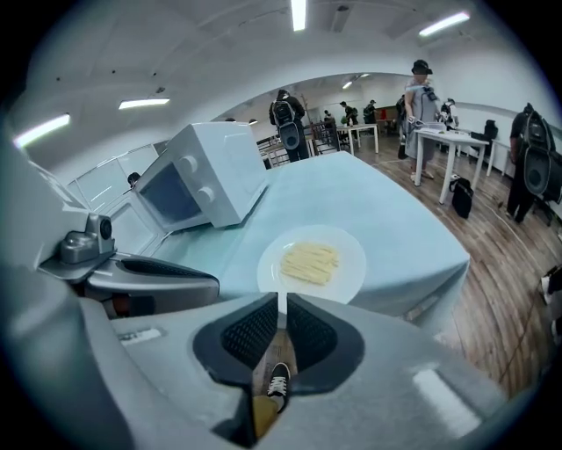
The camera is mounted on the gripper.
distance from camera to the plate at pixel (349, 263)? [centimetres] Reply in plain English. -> From the lens, the plate at pixel (349, 263) is about 15.6 centimetres away.
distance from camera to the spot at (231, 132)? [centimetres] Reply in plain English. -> From the lens, the spot at (231, 132) is about 29.4 centimetres away.
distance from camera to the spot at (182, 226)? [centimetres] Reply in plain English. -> From the lens, the spot at (182, 226) is about 41.4 centimetres away.
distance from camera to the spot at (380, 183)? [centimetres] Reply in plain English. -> From the lens, the spot at (380, 183) is about 29.2 centimetres away.
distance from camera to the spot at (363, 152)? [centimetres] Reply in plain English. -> From the lens, the spot at (363, 152) is about 299.6 centimetres away.
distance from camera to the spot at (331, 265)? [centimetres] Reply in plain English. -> From the lens, the spot at (331, 265) is about 16.2 centimetres away.
